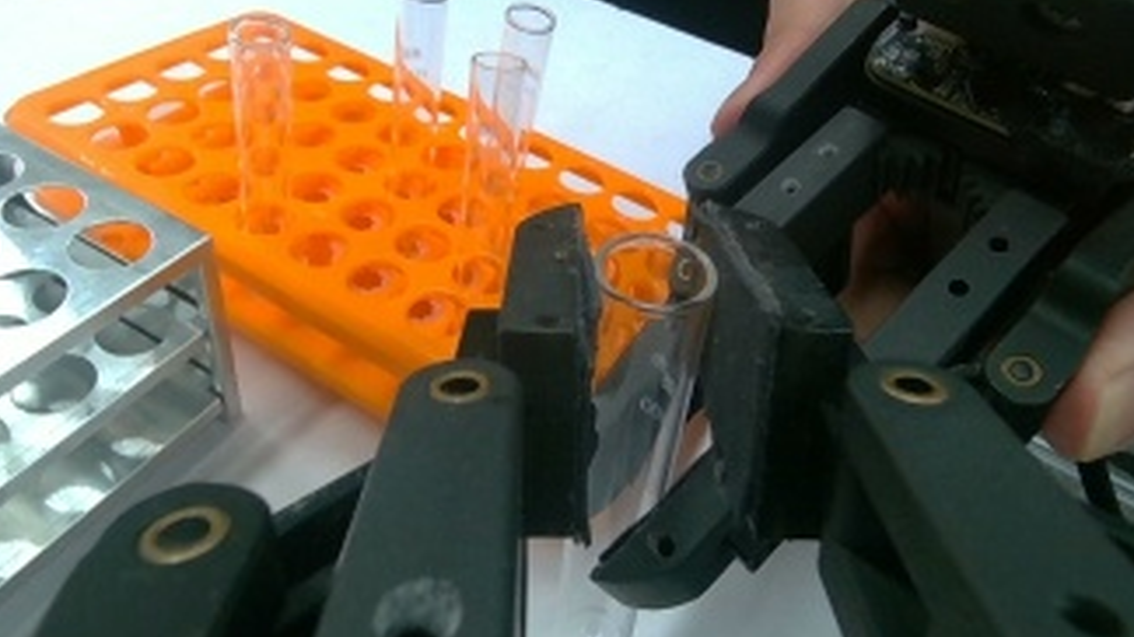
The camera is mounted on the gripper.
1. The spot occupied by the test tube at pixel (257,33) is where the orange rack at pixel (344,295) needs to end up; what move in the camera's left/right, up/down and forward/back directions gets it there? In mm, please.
left: 16, up: 69, back: 24
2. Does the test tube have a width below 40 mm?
Yes
